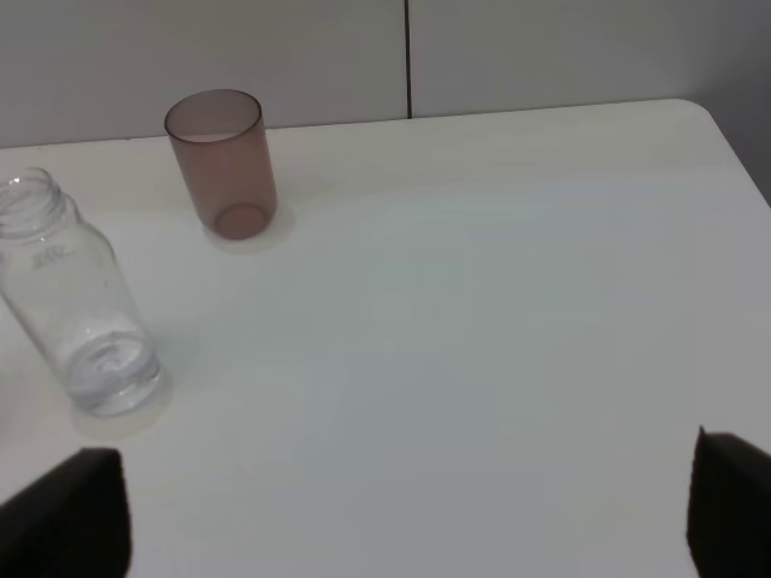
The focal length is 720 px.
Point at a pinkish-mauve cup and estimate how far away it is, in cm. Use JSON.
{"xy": [223, 163], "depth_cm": 53.4}
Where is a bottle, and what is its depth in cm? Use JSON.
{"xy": [76, 313], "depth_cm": 40.4}
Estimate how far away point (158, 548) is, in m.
0.402
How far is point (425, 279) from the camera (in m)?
0.540
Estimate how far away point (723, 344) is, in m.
0.478
